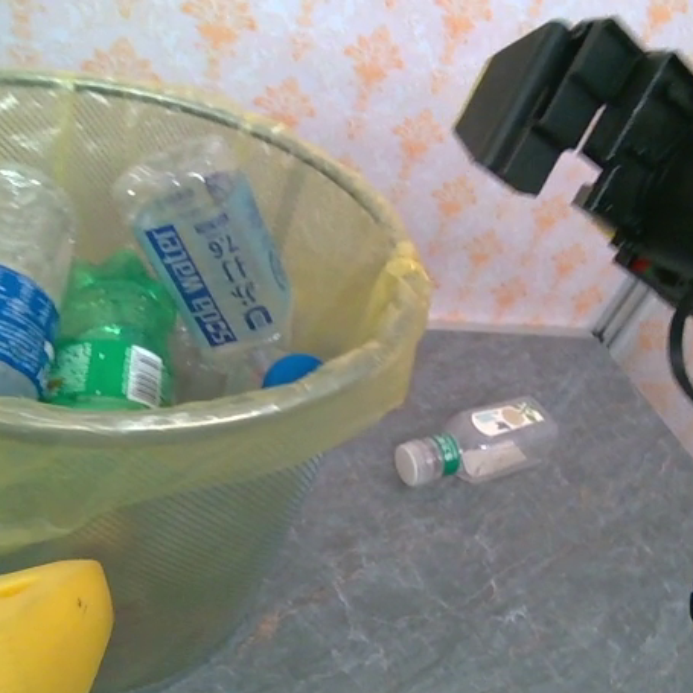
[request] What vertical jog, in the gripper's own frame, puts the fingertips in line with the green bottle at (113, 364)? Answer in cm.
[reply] Down: 4.9 cm
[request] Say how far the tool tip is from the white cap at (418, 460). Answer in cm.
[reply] 44.9 cm
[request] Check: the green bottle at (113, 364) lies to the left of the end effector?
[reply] Yes
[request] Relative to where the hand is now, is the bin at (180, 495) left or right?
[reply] Left
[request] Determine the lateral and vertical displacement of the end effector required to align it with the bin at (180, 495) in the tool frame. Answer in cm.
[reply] Left: 8.1 cm, down: 6.9 cm
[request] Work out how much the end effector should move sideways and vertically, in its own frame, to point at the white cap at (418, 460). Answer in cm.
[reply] Right: 1.9 cm, down: 23.9 cm
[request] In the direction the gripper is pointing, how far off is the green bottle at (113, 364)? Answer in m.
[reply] 0.180 m
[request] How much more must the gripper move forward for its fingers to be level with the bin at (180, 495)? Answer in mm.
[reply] 111 mm
